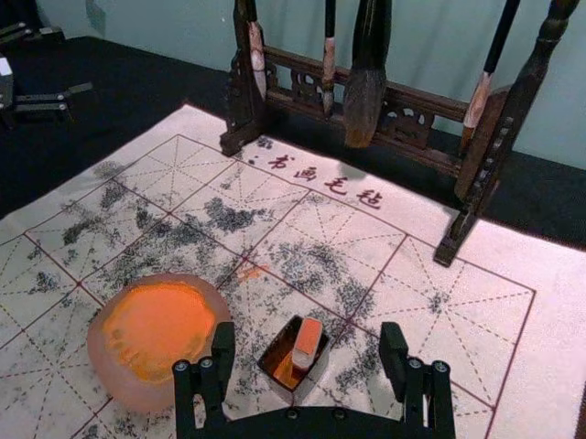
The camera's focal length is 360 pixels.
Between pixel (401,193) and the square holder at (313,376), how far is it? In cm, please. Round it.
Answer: 20
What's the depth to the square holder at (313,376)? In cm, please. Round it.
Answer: 21
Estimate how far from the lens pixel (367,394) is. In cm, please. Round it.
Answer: 22
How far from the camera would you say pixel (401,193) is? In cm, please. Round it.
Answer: 34
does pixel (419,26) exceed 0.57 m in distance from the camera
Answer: Nope.
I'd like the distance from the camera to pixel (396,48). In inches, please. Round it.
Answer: 15
